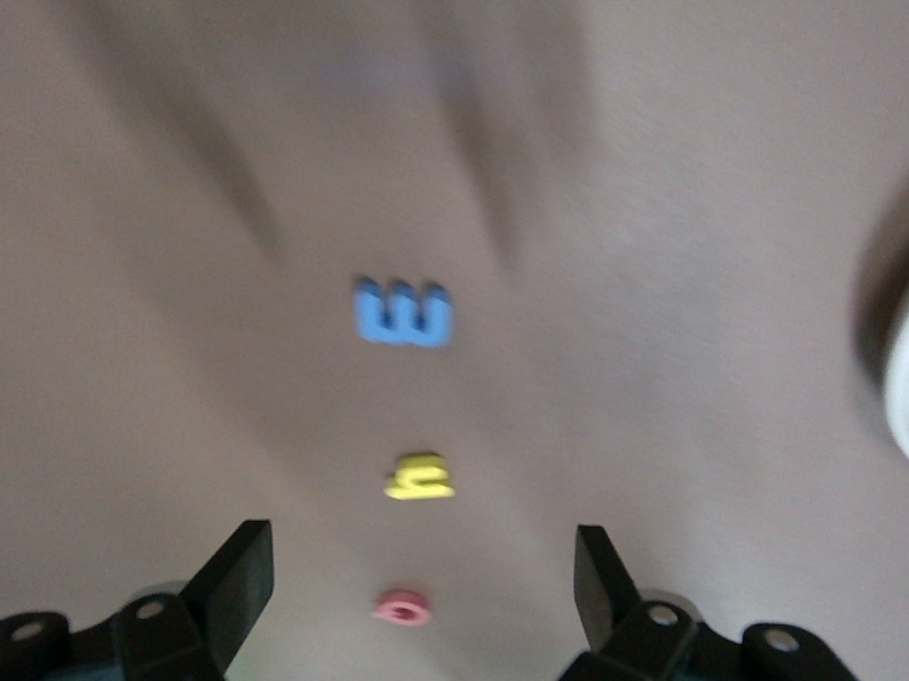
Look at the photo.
how long the blue m-shaped letter in real life
Round it.
Answer: 0.04 m
In this picture, how far from the camera is the blue m-shaped letter? Round it.
Answer: 0.23 m
In this image, is the blue m-shaped letter narrower than 0.013 m?
Answer: no
